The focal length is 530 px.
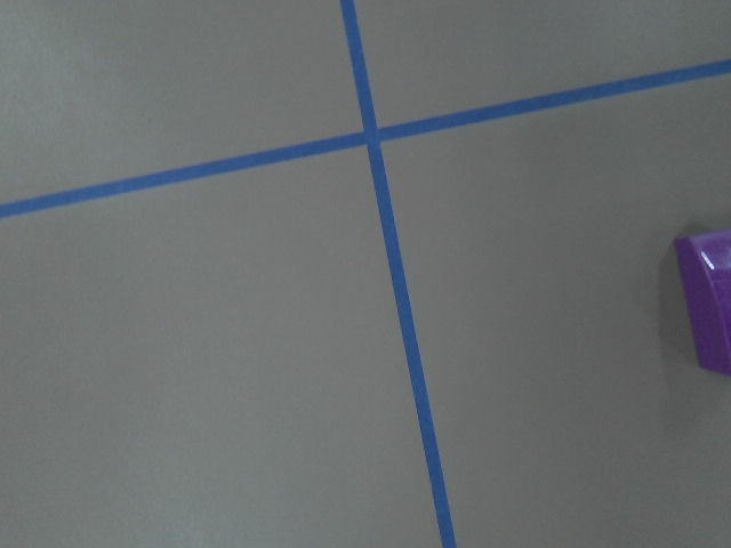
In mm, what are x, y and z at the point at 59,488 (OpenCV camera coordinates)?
(-226, 156, 391)

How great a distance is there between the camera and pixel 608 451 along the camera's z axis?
1.252 feet

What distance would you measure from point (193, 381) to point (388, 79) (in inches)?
10.33

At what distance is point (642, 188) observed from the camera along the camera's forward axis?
0.382 metres

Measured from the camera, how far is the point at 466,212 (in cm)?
38.4

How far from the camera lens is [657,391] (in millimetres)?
381

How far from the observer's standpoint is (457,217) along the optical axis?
0.385 meters

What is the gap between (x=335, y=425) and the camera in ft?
1.267

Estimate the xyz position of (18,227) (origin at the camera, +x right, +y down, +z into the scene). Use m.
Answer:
(-0.257, -0.037, 0.392)

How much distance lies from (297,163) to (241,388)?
169 millimetres

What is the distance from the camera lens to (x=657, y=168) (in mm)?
382

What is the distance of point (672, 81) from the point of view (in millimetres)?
381

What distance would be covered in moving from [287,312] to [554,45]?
27.4cm

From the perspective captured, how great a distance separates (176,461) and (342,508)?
0.413 feet

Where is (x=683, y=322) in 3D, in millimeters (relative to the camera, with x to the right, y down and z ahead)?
(228, 33, 382)

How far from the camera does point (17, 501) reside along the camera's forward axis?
392mm

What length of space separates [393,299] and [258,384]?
0.116 m

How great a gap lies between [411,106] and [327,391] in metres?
0.215
